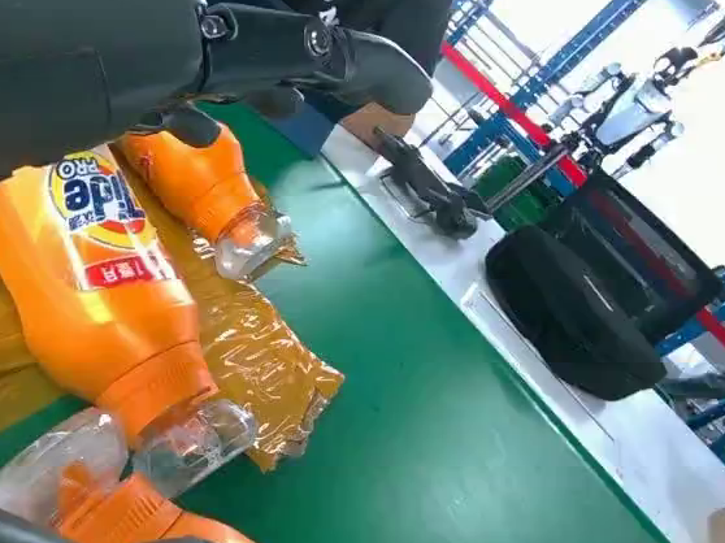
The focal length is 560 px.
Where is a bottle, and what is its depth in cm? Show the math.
Position in the image: (109, 315)
Opposite edges: (39, 361), (183, 284)
Apparent size = √((183 − 39)² + (361 − 284)²) = 163 px
Physical size ≈ 7.1 cm
Distance from the camera = focal length × physical size ÷ apparent size = 560 × 7.1 ÷ 163 = 24.4 cm
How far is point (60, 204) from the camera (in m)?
0.25
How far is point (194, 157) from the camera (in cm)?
37.5
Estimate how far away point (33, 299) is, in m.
0.24
